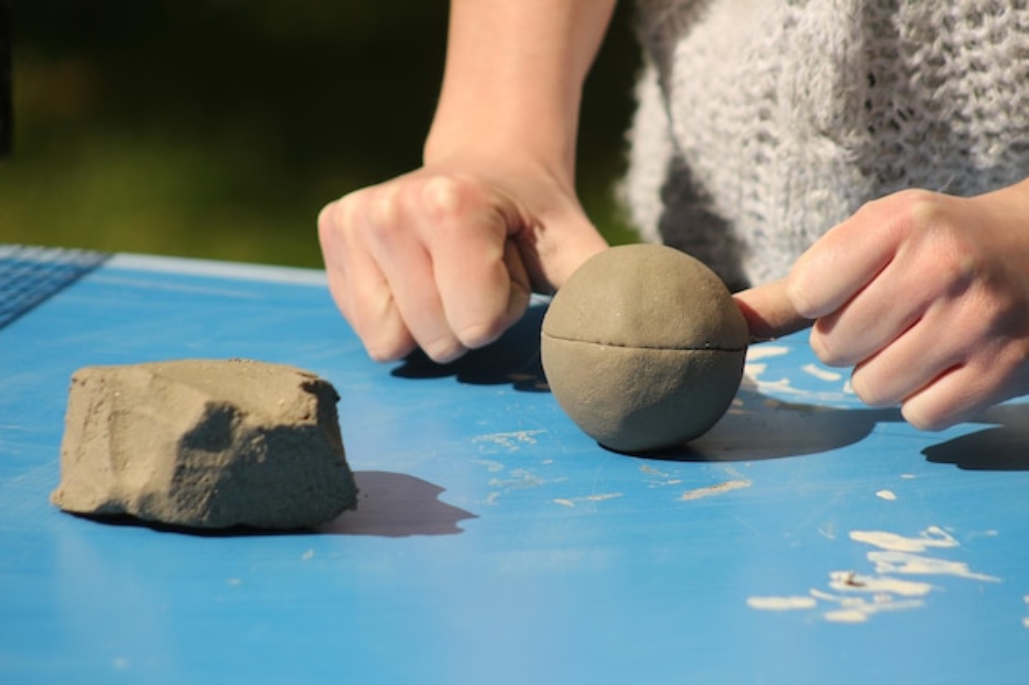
Q1. What depth would a depth sensor at the camera report for the lump of clay at pixel (206, 445)?
[A] 29.3 cm
[B] 59.1 cm
A1. B

Q2. How far back from the spot at pixel (357, 580) is the spot at pixel (924, 372) along the optical axis?
[A] 6.7 cm
[B] 9.8 cm
A2. B

Q3. Could you check if the clay ball is closer to the camera than 110 cm?
[A] No
[B] Yes
A3. B

Q4. What is the depth value of the spot at pixel (518, 480)?
[A] 65.0 cm
[B] 127.6 cm
A4. A

Q5. From the camera, how far is the spot at pixel (880, 367)?
[A] 67.4 cm
[B] 105.2 cm
A5. A

Q6. Length of the straight line joining the clay ball at pixel (643, 347) and the lump of clay at pixel (206, 445)?
[A] 14.5 cm
[B] 7.4 cm
A6. A

Q7. Please give distance of the spot at pixel (880, 367) from the spot at pixel (924, 372).
A7. 1.5 cm.

Q8. Give the 3D distance separating the spot at pixel (518, 480) and the spot at pixel (357, 580).
[A] 9.4 cm
[B] 5.9 cm
A8. A

